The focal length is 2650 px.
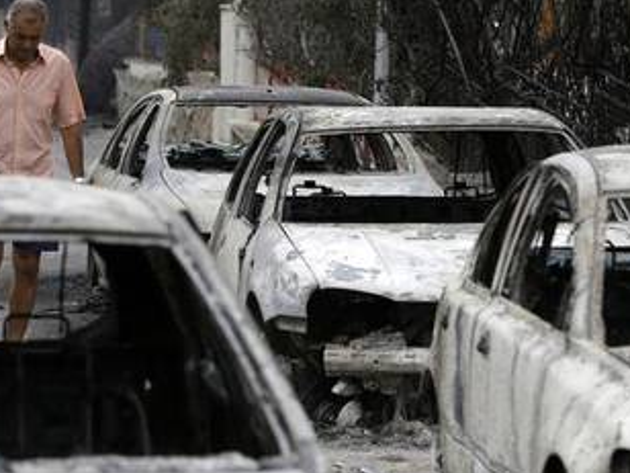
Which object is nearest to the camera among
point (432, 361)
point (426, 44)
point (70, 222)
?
point (70, 222)

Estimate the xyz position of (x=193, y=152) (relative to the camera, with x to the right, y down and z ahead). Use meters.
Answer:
(-0.76, -0.52, 16.53)

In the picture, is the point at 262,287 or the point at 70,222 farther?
the point at 262,287

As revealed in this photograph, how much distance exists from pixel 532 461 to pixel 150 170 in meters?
8.63

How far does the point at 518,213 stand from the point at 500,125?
329 cm

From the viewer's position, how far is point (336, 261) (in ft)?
37.8

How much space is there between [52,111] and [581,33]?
6032 millimetres

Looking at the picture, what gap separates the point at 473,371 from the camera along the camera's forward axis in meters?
8.53

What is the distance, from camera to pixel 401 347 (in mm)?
11234

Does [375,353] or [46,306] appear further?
[46,306]

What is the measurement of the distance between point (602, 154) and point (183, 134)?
72.7ft

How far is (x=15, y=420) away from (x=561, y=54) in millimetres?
12943

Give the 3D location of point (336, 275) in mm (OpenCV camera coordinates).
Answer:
(92, 167, 11369)

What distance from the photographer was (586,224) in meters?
8.07

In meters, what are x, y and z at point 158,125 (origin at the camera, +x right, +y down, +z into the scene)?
(-0.95, -0.67, 16.13)

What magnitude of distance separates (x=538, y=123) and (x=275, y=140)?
1.50 meters

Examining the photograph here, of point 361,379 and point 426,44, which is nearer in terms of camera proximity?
point 361,379

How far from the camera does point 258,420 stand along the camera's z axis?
5.51m

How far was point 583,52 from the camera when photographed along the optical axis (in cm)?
1831

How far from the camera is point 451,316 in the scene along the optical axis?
901 centimetres

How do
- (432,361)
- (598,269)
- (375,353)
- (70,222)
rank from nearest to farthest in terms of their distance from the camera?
1. (70,222)
2. (598,269)
3. (432,361)
4. (375,353)

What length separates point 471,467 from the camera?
27.9 ft

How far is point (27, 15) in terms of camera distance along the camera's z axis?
504 inches
